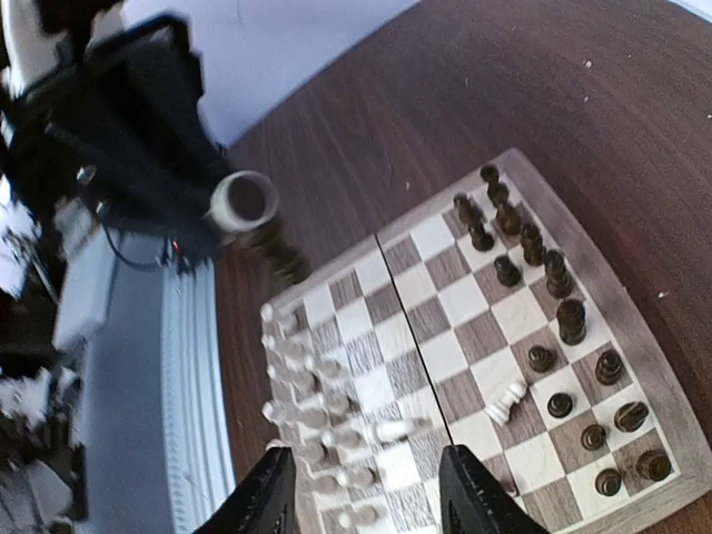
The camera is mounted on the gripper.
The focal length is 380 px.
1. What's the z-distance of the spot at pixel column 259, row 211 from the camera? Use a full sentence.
Seen from the camera, the spot at pixel column 259, row 211 lies at a depth of 4.1 inches.
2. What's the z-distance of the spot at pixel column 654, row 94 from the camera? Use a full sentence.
Seen from the camera, the spot at pixel column 654, row 94 lies at a depth of 9.8 inches.
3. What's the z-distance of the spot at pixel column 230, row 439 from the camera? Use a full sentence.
Seen from the camera, the spot at pixel column 230, row 439 lies at a depth of 14.0 inches.
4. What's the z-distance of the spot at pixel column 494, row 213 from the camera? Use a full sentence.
Seen from the camera, the spot at pixel column 494, row 213 lies at a depth of 10.8 inches.
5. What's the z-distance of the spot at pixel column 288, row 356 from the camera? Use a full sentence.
Seen from the camera, the spot at pixel column 288, row 356 lies at a depth of 12.3 inches.
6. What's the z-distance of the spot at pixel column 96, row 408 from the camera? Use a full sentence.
Seen from the camera, the spot at pixel column 96, row 408 lies at a depth of 22.3 inches.
